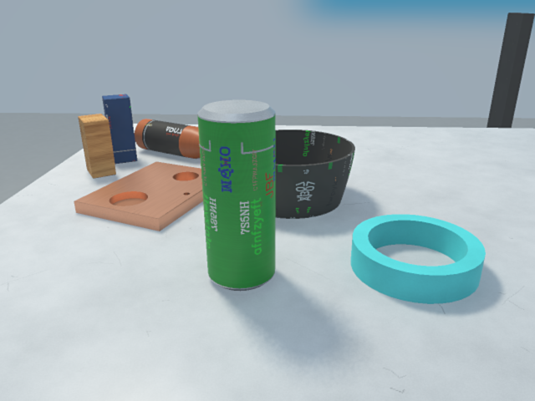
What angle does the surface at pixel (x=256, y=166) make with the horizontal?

90 deg

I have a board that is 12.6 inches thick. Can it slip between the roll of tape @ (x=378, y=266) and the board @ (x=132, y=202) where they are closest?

No

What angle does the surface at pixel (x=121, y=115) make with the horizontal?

90 deg

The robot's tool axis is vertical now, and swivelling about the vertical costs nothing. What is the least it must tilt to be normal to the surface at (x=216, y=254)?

90 deg

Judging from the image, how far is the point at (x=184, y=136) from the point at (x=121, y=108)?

3.4 inches

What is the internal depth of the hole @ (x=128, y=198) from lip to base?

0.3 inches

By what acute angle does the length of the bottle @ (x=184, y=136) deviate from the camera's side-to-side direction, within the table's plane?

30 deg

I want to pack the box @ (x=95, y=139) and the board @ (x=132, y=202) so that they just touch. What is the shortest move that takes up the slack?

1.5 inches

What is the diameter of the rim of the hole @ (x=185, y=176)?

1.2 inches

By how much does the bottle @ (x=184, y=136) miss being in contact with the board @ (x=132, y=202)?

1.8 inches

